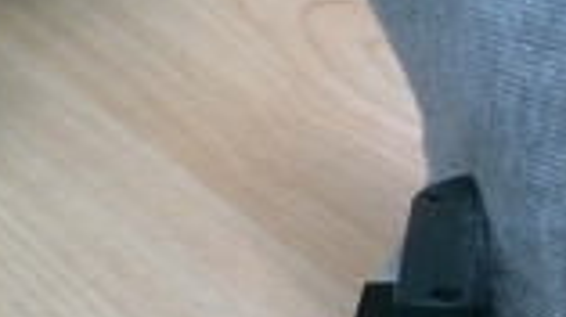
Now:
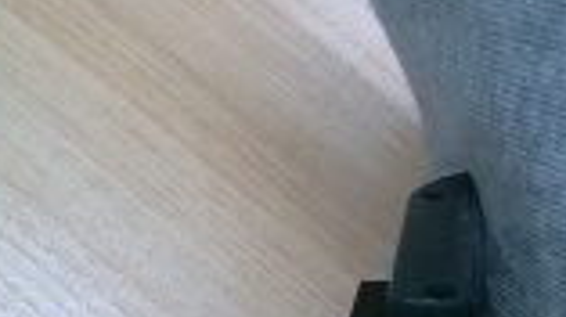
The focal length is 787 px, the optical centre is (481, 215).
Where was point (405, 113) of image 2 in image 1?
out of view
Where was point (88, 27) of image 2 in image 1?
[346, 245]
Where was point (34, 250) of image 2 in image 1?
out of view
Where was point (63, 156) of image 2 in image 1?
out of view
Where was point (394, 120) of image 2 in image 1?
out of view
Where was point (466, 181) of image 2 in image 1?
on the gripper
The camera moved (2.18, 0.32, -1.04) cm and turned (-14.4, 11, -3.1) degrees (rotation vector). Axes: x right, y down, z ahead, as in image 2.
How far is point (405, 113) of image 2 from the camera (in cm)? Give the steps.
Match in image 1: out of view, so can't triangulate
Depth ≈ 14.2 cm
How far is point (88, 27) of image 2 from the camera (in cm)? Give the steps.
Match in image 1: (346, 245)
Lens distortion: small
Without the rotation = (346, 245) rotated by (14.4, -11, 3.1) degrees = (181, 28)
Disparity in x = 181 − 88 = 93 px
Pixels from centre = 181 − 481 = -300 px
Depth = (focal length × move right − pixels from centre × move ahead) / disparity = (787 × 2.18 − (-300) × (-1.04)) / 93 = (1715.66 − 312) / 93 = 1403.66 / 93 = 15.1 cm
